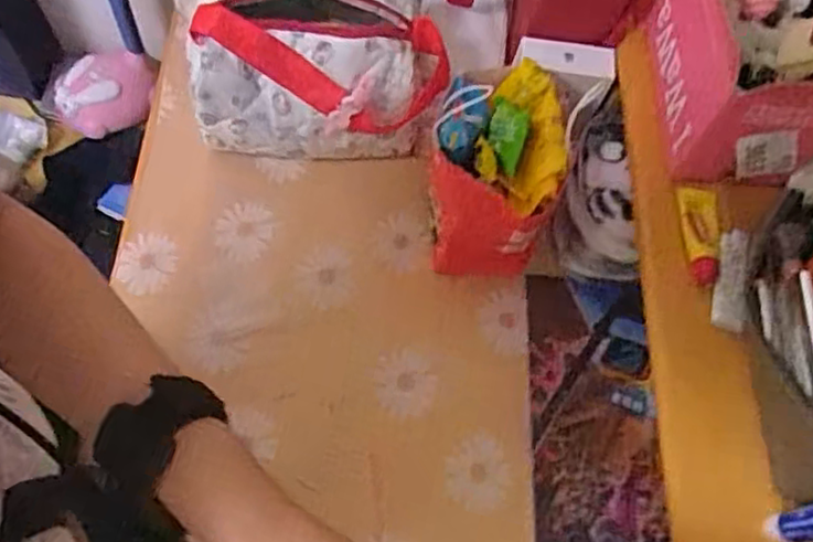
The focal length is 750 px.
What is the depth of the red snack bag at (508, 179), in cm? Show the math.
Opposite edges: (519, 61), (519, 273)
Real size ~ 17.9 cm
Size in pixels = 273 - 61 = 212 px
Depth = focal length * real size / size in pixels = 750 * 17.9 / 212 = 63.3 cm
